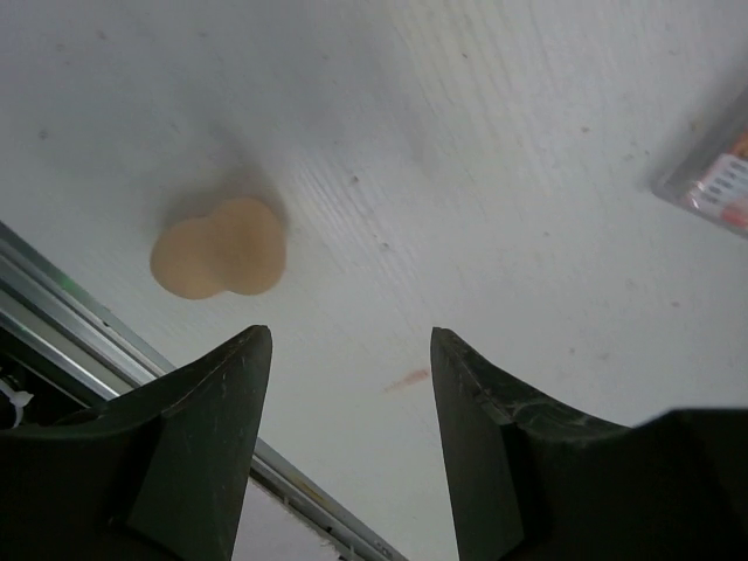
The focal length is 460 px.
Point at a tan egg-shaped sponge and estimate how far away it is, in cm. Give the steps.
Position in the image: (229, 250)
Edge pixels: (152, 254), (285, 243)
Size in pixels = sqrt((285 - 152)^2 + (254 - 243)^2) = 133 px
Real size ≈ 5.3 cm
Distance from the camera = focal length * real size / size in pixels = 460 * 5.3 / 133 = 18.3 cm
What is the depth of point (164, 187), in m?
0.186
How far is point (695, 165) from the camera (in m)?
0.183
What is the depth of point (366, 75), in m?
0.164
